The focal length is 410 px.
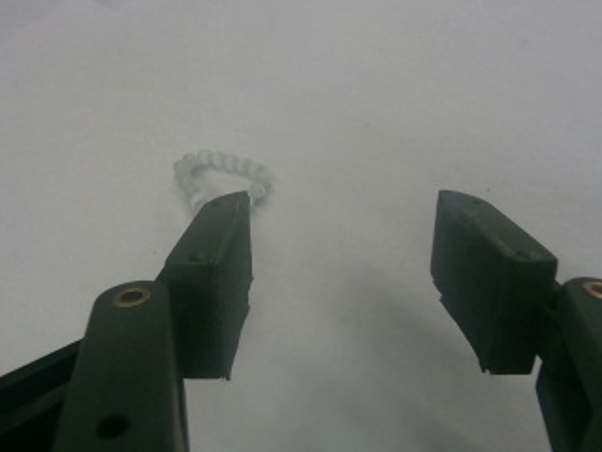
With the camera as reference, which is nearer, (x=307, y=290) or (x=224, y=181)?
(x=307, y=290)

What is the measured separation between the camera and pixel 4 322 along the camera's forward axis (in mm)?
145

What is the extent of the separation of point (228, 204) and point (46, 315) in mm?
92

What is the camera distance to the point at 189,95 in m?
0.19

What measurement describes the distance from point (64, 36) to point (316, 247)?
0.20 m

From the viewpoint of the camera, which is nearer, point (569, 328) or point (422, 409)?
point (569, 328)

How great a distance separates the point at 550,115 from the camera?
15.9 cm

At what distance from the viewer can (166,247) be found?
15.2cm

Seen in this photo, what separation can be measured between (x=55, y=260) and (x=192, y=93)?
94mm

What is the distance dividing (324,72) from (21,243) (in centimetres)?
14.5

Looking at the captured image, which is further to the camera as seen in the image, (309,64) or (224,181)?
(309,64)

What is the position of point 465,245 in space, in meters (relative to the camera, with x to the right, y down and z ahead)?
(0.035, 0.004, 0.087)

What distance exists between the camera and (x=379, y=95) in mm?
176

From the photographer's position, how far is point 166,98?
7.61 inches

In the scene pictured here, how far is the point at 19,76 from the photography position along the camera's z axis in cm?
21.8

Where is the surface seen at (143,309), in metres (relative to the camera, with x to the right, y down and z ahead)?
(-0.026, 0.014, 0.068)

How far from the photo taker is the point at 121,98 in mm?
198
